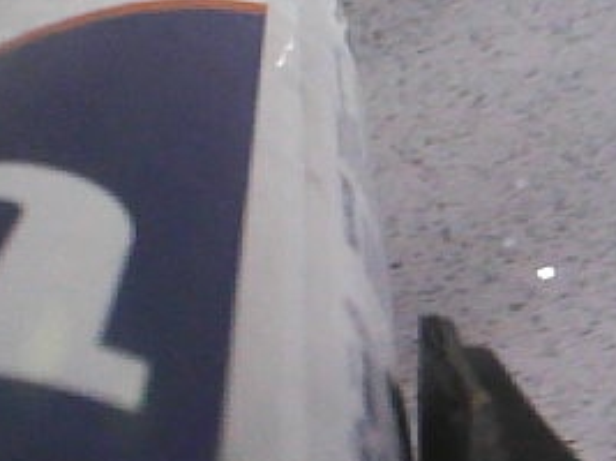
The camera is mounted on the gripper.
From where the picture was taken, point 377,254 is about 13.8 centimetres away.
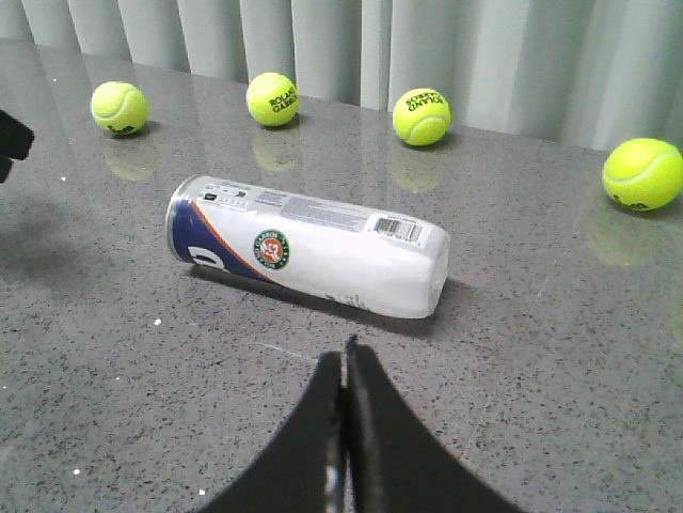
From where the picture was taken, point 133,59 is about 100.0 centimetres away.
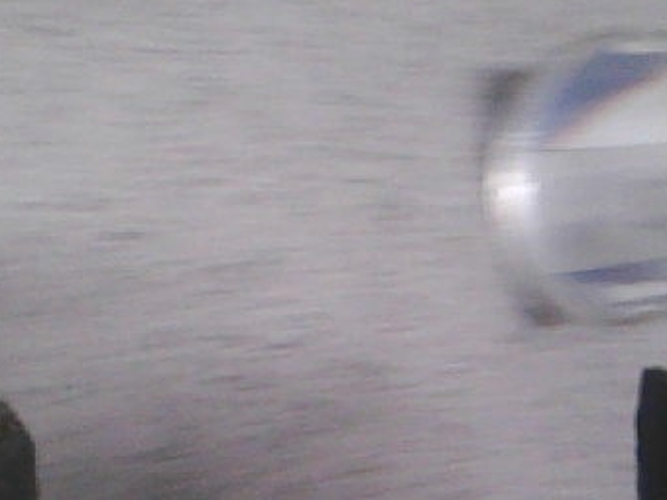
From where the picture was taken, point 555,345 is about 26.7 centimetres away.
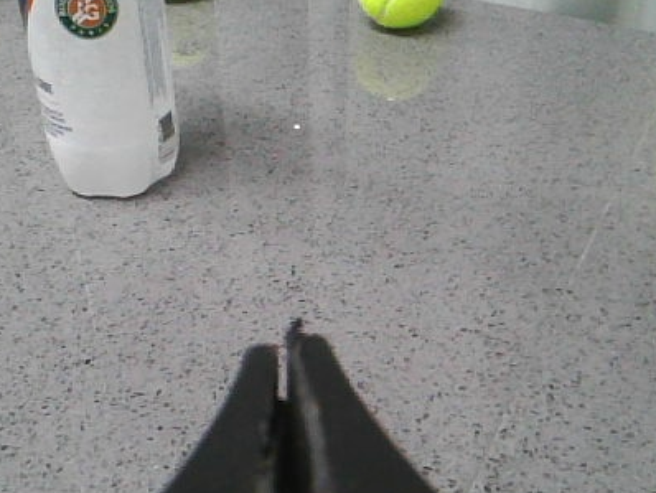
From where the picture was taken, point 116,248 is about 41.2 centimetres away.
